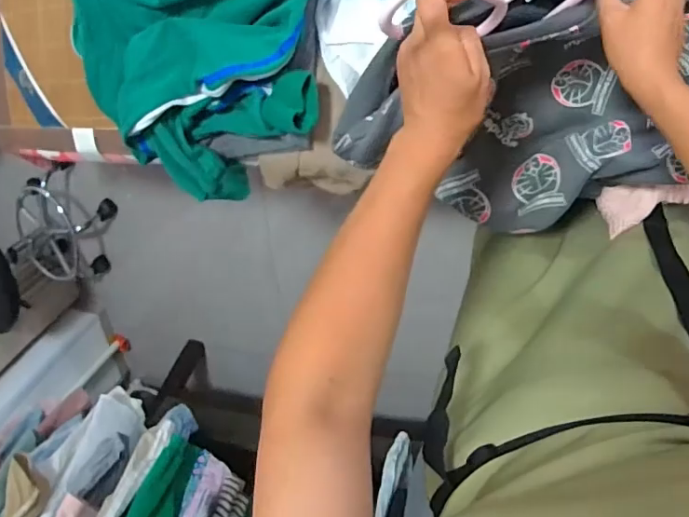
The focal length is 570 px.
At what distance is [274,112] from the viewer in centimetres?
67.6

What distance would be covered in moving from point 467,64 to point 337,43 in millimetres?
323

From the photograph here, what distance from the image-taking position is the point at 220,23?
2.159ft

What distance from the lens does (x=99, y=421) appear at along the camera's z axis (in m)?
1.158

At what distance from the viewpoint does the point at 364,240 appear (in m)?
0.379

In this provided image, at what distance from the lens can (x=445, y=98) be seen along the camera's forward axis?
0.386m

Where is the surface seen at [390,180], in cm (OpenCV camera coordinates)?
(3.2, -5.3, 39.3)

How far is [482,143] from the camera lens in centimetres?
59.3

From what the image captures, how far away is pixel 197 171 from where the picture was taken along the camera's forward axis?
730 millimetres

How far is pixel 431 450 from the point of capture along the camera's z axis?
0.438 m

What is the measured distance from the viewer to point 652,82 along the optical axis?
360 mm

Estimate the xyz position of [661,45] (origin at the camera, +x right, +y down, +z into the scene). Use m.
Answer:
(0.233, -0.159, 0.360)

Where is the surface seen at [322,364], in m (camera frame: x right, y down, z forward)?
(-0.016, 0.065, 0.354)
